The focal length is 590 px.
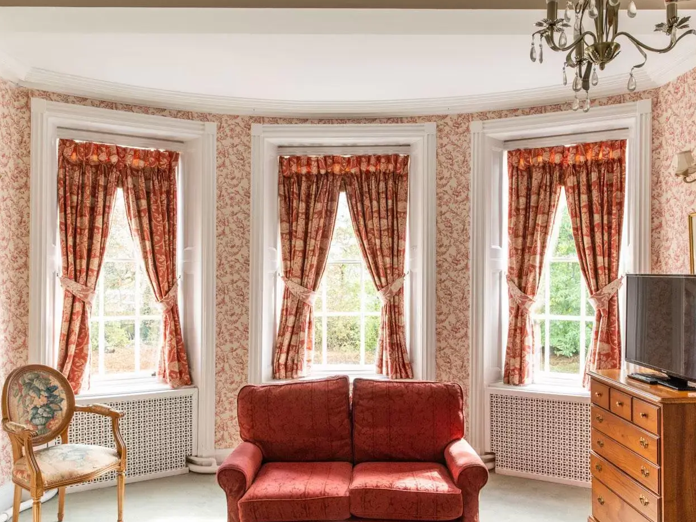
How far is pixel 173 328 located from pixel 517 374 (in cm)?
289

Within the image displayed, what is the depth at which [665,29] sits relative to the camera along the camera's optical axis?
77.1 inches

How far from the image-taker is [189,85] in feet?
14.9

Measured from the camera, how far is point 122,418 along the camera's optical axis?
179 inches

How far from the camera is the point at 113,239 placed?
490 cm

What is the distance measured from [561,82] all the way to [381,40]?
1558mm

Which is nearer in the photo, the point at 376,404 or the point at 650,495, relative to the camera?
the point at 650,495

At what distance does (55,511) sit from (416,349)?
295cm

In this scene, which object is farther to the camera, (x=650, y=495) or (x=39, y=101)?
(x=39, y=101)

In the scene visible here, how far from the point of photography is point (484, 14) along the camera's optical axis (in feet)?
9.33

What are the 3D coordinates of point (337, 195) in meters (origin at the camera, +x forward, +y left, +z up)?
(5.24, 0.09, 0.58)

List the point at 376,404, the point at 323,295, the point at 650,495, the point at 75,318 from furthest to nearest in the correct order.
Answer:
the point at 323,295
the point at 75,318
the point at 376,404
the point at 650,495

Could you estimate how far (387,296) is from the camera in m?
5.12

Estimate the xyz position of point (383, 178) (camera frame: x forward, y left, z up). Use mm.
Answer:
(5188, -314, 722)

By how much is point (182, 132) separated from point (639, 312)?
365cm

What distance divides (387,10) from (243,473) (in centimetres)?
247

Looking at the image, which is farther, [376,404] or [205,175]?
[205,175]

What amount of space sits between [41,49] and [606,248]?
4269 millimetres

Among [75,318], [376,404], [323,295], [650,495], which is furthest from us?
[323,295]

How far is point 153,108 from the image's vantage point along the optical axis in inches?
189

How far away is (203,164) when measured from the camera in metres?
4.87

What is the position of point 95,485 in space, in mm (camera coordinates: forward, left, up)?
(4443, 1902, -1689)

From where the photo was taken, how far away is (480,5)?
280 centimetres
